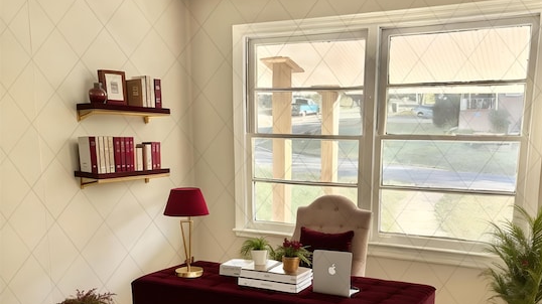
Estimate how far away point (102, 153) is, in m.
3.289
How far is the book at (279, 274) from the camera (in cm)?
263.7
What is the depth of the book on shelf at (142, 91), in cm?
362.7
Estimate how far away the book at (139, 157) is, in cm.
365.4
